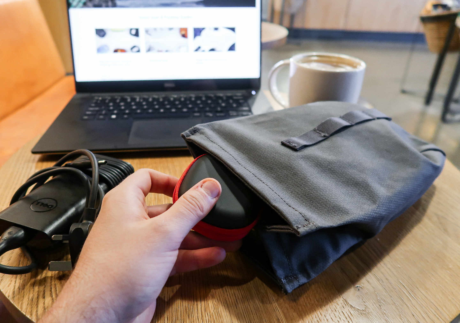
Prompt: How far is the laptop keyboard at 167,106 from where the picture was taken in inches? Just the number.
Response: 21.4

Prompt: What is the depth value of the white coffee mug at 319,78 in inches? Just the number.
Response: 19.5

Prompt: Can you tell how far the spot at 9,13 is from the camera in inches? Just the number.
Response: 24.7

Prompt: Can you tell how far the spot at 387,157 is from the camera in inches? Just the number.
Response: 14.2

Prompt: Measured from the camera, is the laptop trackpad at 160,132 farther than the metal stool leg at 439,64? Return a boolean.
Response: false

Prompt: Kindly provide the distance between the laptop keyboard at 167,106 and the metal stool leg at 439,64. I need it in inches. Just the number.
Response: 60.1

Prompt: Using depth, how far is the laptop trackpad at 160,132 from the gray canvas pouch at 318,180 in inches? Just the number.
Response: 9.8

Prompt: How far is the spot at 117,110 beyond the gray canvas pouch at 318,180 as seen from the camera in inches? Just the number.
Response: 8.3

